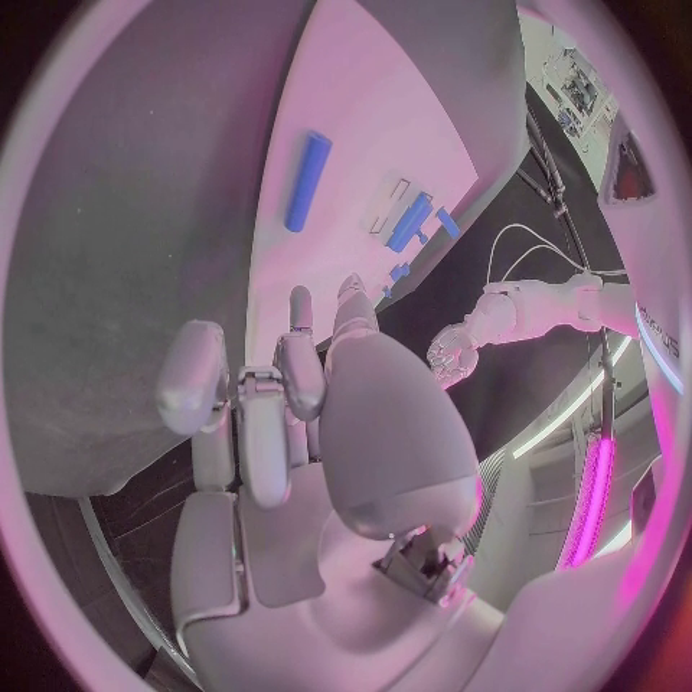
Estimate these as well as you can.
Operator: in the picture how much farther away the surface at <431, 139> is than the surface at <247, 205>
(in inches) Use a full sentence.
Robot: Seen from the camera, the surface at <431, 139> lies further off than the surface at <247, 205> by about 1.3 inches.
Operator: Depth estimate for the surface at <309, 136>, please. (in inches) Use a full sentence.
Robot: The camera sees the surface at <309, 136> at a depth of 3.0 inches.
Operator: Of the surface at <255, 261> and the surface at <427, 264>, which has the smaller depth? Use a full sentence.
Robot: Comparing how far the surface at <255, 261> and the surface at <427, 264> are from the camera, the nearer is the surface at <255, 261>.
